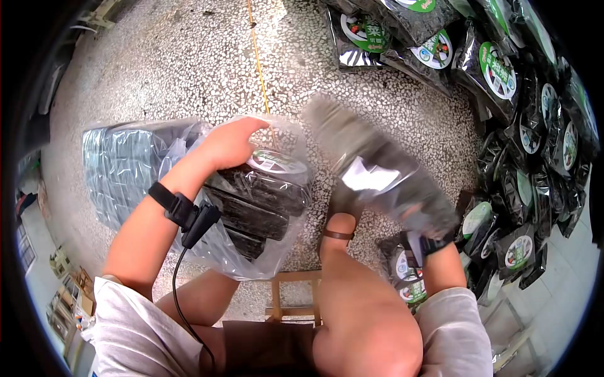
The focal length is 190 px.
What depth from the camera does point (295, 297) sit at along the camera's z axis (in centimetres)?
70.1

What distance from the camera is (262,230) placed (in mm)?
341

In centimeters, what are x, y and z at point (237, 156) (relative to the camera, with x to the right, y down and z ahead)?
(-10.0, -5.9, 24.8)

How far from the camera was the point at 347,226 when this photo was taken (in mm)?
502

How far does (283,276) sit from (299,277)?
64 millimetres

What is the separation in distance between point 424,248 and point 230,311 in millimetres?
899

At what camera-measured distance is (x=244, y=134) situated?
0.257 meters

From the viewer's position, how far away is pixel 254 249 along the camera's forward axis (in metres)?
0.355

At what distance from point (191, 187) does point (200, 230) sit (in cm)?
6.9

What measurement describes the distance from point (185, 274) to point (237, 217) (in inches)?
24.40

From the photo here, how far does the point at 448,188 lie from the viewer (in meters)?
0.503

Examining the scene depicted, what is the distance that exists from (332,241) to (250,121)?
13.18 inches

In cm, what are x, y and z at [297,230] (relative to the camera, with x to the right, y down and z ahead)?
(-3.9, 9.0, 55.7)

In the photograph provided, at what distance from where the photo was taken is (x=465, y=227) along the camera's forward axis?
1.648ft

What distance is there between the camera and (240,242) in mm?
351

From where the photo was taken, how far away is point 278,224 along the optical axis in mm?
335

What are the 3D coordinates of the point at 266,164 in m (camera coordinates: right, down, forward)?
(-0.075, -0.061, 0.322)
